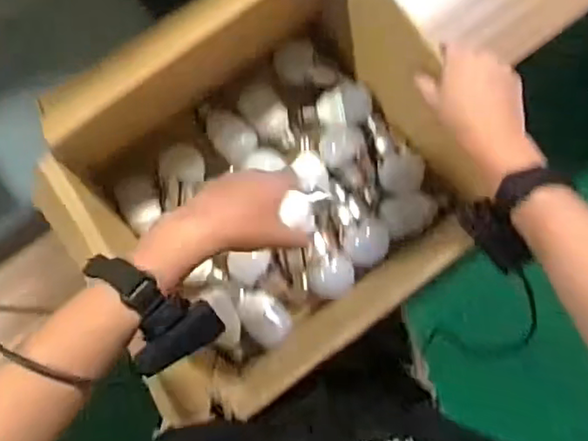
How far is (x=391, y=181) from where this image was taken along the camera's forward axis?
0.809m

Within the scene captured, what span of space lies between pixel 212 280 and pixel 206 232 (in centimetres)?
31.0

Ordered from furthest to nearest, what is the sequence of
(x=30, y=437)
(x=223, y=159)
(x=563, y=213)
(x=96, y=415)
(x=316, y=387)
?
1. (x=223, y=159)
2. (x=316, y=387)
3. (x=96, y=415)
4. (x=563, y=213)
5. (x=30, y=437)

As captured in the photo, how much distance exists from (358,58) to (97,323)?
0.478 meters

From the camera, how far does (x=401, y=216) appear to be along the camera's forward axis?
2.656ft

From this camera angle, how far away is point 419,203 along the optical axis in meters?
0.811

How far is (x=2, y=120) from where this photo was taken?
30.11 inches

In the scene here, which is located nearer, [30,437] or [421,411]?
[30,437]

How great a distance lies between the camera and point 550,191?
0.514 metres

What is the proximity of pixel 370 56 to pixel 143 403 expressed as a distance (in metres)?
0.458

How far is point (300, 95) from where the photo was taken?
0.812 m

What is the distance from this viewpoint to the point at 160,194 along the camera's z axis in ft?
2.556

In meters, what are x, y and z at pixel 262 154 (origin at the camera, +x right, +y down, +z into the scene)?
(-0.043, -0.088, 0.809)

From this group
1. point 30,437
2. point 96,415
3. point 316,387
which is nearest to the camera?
point 30,437

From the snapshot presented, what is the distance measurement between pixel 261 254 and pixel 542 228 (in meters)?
0.354

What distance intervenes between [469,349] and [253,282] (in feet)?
0.841

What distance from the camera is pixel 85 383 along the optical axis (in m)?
0.461

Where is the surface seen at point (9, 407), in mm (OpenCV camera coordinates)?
(-203, 132, 436)

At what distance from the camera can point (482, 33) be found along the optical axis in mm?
950

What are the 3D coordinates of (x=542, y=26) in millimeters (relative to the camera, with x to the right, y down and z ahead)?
(366, -291, 934)

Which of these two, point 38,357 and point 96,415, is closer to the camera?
point 38,357

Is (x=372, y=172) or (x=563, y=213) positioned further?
(x=372, y=172)

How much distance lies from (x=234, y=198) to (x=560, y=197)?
0.259 meters
